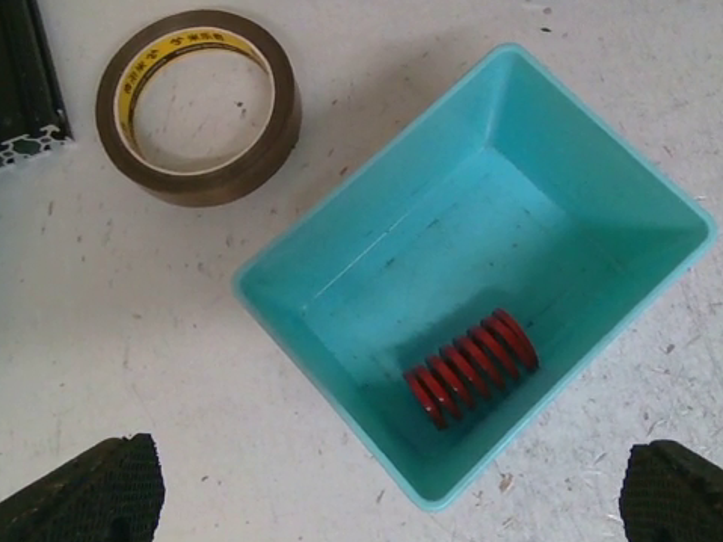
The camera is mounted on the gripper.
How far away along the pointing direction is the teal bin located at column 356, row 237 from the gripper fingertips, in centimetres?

around 17.1 centimetres

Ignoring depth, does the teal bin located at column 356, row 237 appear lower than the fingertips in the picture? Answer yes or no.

no

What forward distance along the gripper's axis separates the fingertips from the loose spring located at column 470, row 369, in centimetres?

around 12.6 centimetres

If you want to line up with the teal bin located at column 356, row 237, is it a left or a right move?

left

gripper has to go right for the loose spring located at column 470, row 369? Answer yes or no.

yes

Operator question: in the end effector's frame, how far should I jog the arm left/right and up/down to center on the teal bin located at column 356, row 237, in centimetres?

left by 1.9 centimetres and down by 3.0 centimetres

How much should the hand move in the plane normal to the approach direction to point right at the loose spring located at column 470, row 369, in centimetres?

right by 2.8 centimetres and down by 6.9 centimetres

